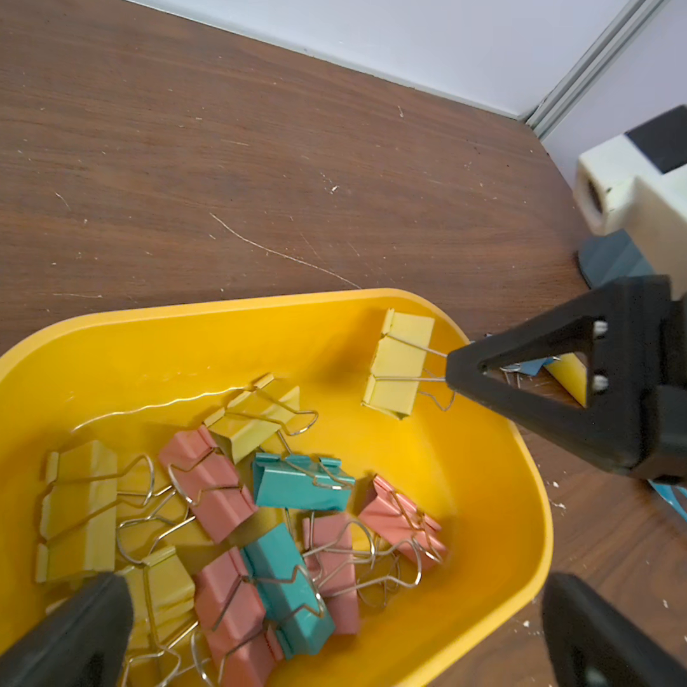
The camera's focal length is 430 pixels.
Which way the teal binder clip seen at (297, 482) moves to reach the yellow clip seen at (403, 346), left or right in the image: right.
Sliding the teal binder clip seen at (297, 482) over to the yellow clip seen at (403, 346) would move it in the image in this vertical direction: up.
